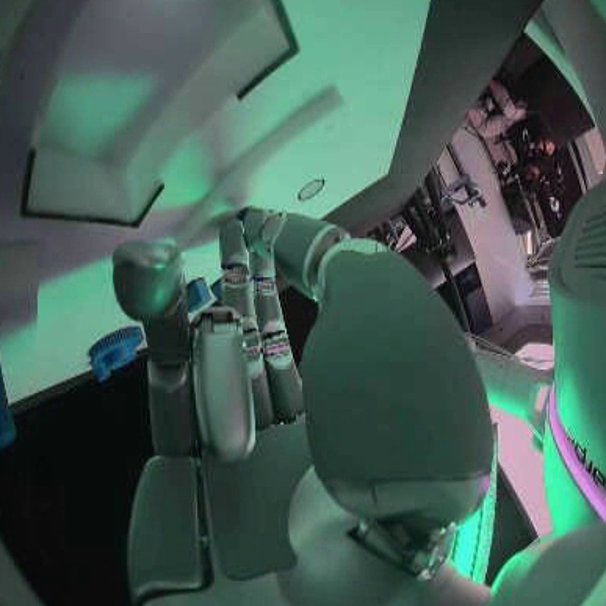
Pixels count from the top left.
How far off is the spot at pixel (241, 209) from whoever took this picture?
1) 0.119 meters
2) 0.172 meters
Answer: 1)
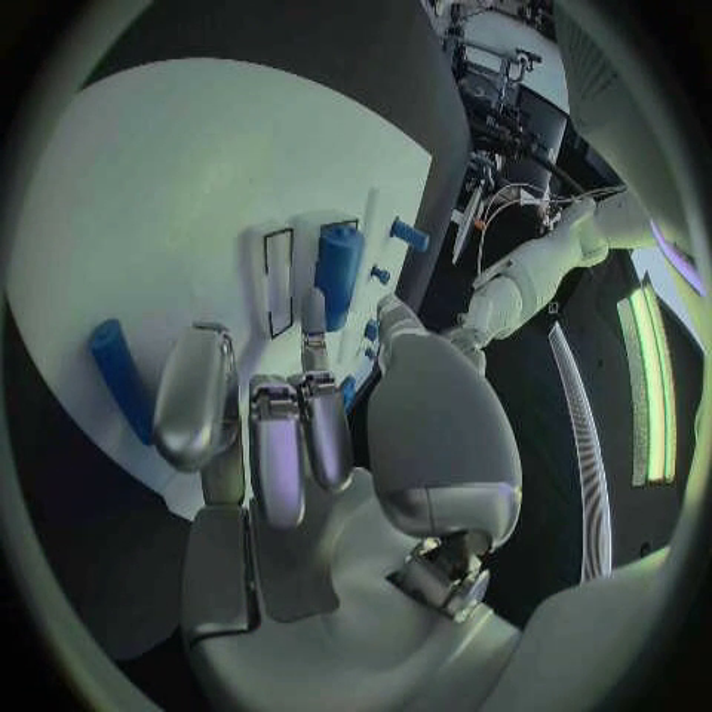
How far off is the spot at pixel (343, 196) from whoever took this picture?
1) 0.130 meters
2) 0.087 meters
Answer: 1)
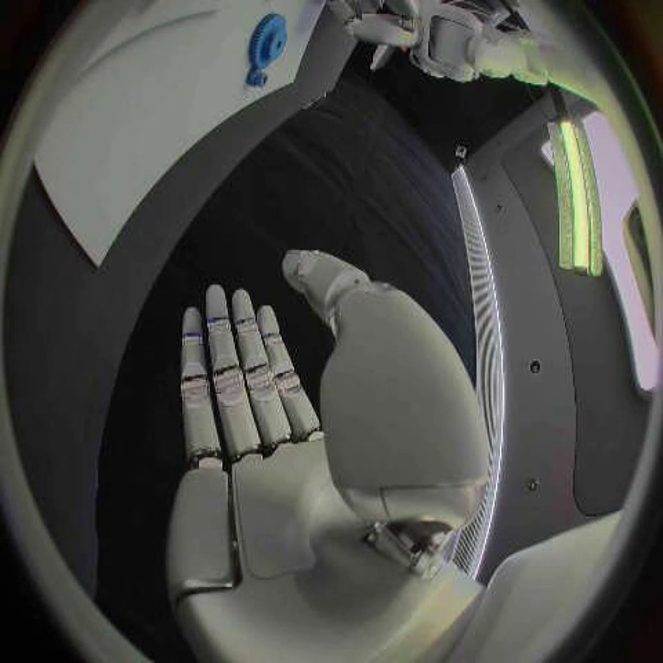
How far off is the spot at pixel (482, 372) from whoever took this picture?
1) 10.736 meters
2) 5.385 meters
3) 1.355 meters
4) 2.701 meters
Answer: 3)
